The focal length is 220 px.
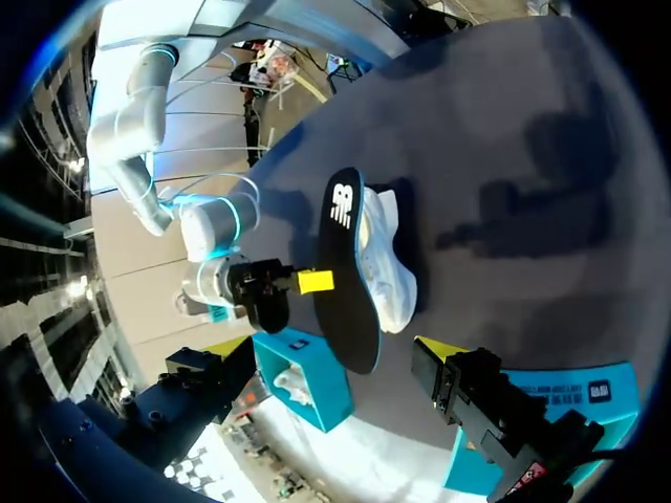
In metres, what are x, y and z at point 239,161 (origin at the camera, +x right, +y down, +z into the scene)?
(-1.046, -1.050, 2.143)

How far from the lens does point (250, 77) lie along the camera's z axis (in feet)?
5.461

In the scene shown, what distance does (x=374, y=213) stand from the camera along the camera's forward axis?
0.364 metres

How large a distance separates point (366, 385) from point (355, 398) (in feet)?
0.342

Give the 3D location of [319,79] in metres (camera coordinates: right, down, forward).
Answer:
(-0.119, -1.441, 1.374)

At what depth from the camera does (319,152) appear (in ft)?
1.693

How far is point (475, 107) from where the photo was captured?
0.244 meters

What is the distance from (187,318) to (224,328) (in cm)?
47.7

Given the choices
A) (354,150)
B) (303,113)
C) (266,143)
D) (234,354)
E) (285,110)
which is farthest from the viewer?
(266,143)

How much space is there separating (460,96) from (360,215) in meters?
0.290

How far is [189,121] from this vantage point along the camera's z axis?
166.1cm

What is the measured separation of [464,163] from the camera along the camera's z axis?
0.958ft

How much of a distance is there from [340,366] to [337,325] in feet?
1.401

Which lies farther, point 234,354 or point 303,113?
point 303,113

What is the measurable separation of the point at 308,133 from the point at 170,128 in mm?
2137

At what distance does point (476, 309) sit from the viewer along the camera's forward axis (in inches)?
12.70

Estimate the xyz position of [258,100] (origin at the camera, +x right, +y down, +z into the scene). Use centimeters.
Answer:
(-90.7, -188.1, 206.6)

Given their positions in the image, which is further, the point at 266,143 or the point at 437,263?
the point at 266,143

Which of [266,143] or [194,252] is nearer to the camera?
[194,252]

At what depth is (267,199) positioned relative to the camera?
73.7cm

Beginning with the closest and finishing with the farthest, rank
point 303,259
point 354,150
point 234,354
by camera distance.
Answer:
point 234,354 → point 354,150 → point 303,259

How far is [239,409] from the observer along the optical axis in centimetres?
329.9

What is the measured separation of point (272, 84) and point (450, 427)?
286.8 cm
